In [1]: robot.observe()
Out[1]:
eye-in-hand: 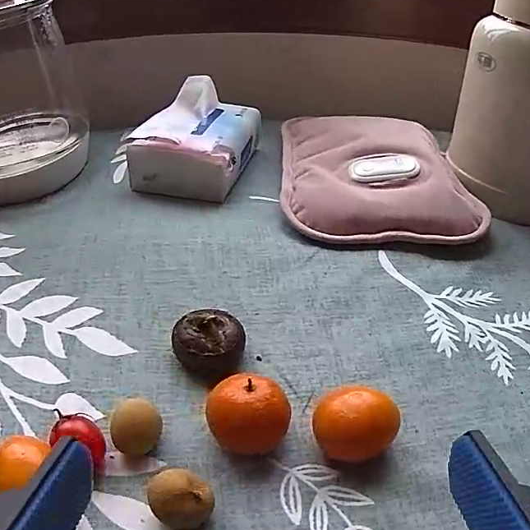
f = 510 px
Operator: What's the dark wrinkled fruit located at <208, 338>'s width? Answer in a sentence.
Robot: The real-world width of the dark wrinkled fruit located at <208, 338> is close to 1.6 inches.
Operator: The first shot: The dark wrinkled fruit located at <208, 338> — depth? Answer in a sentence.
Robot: Along the camera's viewing axis, the dark wrinkled fruit located at <208, 338> is 10.8 inches out.
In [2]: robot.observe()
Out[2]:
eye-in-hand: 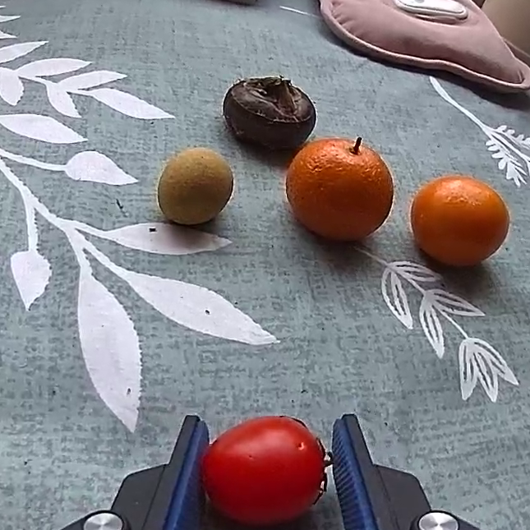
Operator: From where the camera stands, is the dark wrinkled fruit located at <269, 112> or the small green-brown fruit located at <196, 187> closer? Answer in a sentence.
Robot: Comparing the dark wrinkled fruit located at <269, 112> with the small green-brown fruit located at <196, 187>, the nearer to the camera is the small green-brown fruit.
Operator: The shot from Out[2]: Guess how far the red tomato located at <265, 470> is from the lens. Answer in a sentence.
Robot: The red tomato located at <265, 470> sits 4.1 inches from the camera.
